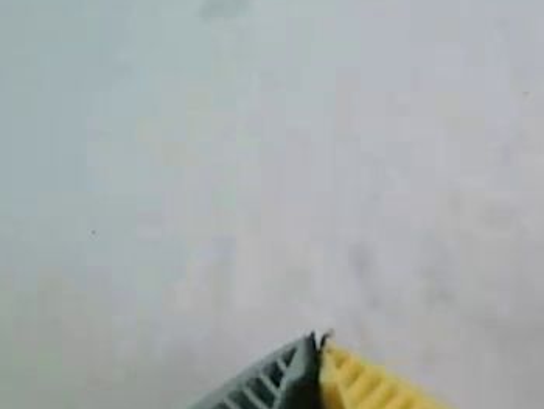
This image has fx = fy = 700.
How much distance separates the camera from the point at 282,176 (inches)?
Roughly 9.0 in.
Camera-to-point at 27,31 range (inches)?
Roughly 12.0 in.
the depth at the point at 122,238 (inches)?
Roughly 9.0 in.
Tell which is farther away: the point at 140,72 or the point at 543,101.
The point at 140,72.
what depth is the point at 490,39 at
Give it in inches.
Roughly 9.6 in.
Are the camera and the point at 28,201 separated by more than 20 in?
No.
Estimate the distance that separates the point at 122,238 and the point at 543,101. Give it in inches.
Roughly 5.6 in.
